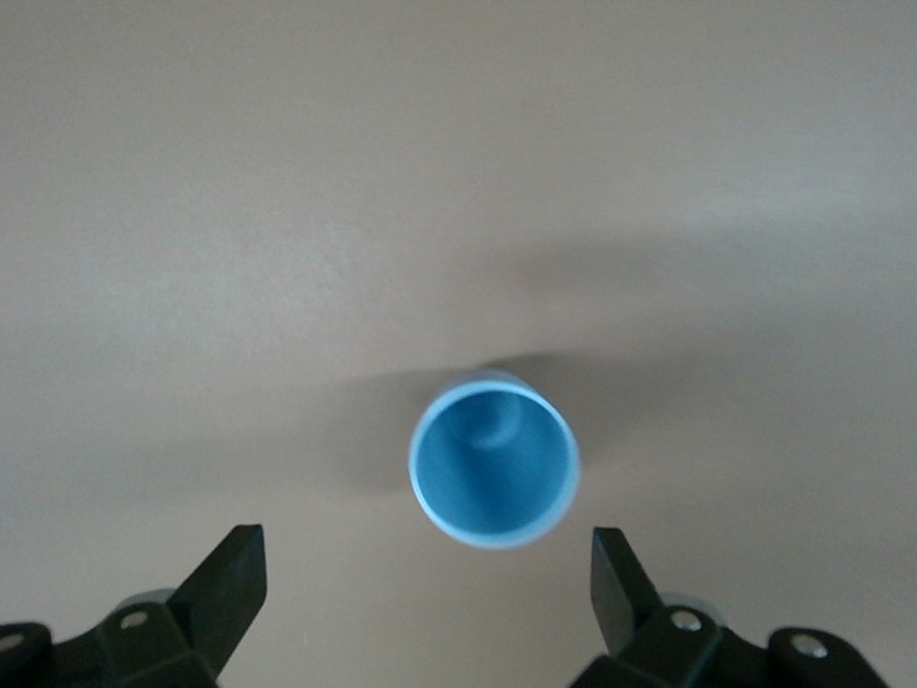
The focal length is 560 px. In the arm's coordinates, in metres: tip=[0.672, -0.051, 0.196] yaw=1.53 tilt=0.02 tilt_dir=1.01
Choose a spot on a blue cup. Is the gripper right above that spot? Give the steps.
Blue cup: pixel (495, 455)
Where the gripper would land: (442, 422)
Offset right in the image: about 0.032 m
Offset up in the image: about -0.022 m
Image right, in the arm's axes = (cos(yaw), sin(yaw)) = (cos(1.53), sin(1.53)) = (0.041, 0.999)
Image up, in the arm's axes = (-sin(yaw), cos(yaw)) = (-0.999, 0.041)
Move = offset right * image right + offset up * image up = 0.032 * (0.041, 0.999) + (-0.022) * (-0.999, 0.041) = (0.023, 0.031) m
Goal = tip + move = (0.672, -0.051) + (0.023, 0.031) = (0.695, -0.020) m
Length of the move = sqrt(0.023^2 + 0.031^2) = 0.039 m
Lined up (within 0.02 m)? 0.039 >= 0.02, so no
